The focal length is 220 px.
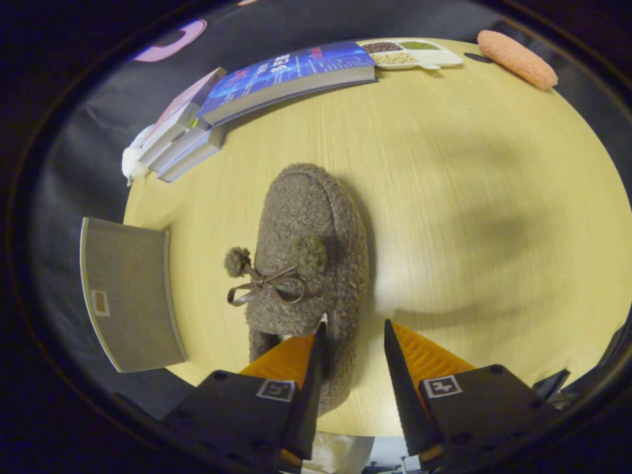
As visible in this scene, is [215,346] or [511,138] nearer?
[511,138]

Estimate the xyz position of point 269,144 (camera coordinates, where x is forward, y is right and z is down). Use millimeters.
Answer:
(258, -66, -139)

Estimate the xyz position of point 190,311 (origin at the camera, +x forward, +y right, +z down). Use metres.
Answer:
(0.267, -0.195, 0.121)

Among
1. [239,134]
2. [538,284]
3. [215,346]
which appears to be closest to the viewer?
[538,284]

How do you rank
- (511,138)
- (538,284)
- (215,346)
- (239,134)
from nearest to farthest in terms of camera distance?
(538,284) → (511,138) → (215,346) → (239,134)

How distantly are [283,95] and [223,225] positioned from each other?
221mm

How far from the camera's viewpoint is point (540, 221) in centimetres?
12.1

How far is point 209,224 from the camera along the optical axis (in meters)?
0.27

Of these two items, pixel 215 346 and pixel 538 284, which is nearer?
pixel 538 284

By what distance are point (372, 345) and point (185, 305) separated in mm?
275

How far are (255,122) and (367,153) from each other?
0.672 ft

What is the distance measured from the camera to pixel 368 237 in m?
0.18

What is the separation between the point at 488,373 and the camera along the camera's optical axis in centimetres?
4.8

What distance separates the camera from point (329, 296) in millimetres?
128

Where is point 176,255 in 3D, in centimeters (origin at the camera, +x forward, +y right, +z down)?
(29.9, -23.1, 3.1)

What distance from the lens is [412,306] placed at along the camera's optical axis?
15.9cm

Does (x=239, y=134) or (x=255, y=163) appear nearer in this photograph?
(x=255, y=163)

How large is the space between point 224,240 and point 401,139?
0.24 m

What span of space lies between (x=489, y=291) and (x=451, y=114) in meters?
0.23

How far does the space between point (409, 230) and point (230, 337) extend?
24.7 centimetres

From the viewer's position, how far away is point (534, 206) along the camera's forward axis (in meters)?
0.13

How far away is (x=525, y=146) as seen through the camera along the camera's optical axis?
0.13 meters

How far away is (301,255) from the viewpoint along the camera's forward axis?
12.2cm
